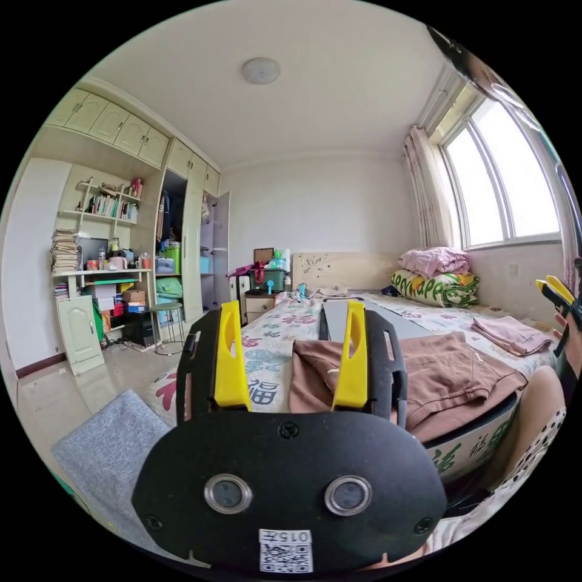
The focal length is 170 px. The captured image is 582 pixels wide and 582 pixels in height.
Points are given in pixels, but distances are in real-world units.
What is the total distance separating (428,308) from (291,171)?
12.110 feet

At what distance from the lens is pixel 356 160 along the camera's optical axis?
114.22 inches

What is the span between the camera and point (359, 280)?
3225 mm

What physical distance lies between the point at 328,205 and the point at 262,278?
2.030 m

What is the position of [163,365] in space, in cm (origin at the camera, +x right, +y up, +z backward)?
(-181.9, -96.8, -187.1)

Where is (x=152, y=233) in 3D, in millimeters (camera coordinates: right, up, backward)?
(-2333, 1055, -2143)

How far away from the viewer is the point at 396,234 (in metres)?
2.999

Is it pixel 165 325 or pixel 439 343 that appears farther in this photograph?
pixel 165 325

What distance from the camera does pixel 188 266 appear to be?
9.710 ft

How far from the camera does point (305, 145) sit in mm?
2749

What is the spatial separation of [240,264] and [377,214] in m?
3.169

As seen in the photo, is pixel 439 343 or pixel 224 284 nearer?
pixel 439 343

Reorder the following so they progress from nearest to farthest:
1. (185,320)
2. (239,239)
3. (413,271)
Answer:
(413,271) < (185,320) < (239,239)

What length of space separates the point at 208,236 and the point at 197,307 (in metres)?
1.703

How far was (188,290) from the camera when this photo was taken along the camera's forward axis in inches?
118.57

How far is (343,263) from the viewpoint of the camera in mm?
3279

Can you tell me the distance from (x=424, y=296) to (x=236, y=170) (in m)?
4.706

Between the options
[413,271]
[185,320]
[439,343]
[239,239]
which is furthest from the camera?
[239,239]

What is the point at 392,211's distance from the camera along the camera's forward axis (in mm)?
2951

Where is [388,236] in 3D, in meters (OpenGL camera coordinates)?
(1.985, 1.239, -3.045)

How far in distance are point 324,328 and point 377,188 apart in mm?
3443

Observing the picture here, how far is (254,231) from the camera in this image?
11.710 ft

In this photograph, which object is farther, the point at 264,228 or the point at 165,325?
the point at 264,228
